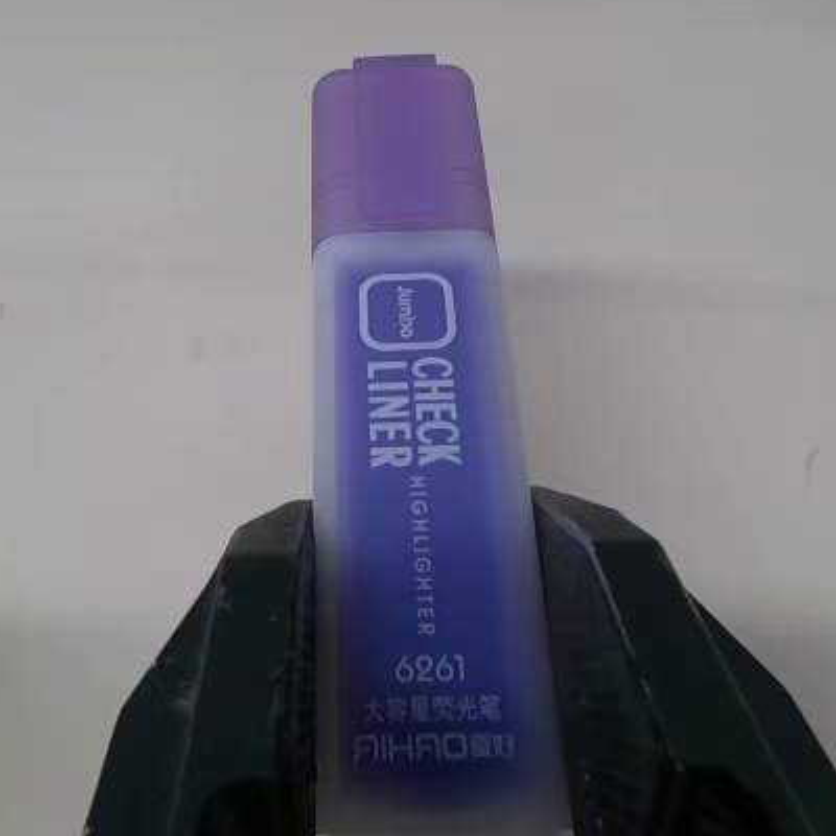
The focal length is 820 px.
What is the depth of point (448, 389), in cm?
9.6
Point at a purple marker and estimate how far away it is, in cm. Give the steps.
Pixel: (412, 584)
Edges: (313, 483), (527, 481)
Span in the image = √((527 − 313)² + (483 − 481)²) = 214 px
Actual span ≈ 2.4 cm
Distance = focal length × actual span ÷ span in the image = 820 × 2.4 ÷ 214 = 9.2 cm
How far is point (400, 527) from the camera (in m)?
0.087
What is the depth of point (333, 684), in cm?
8.0
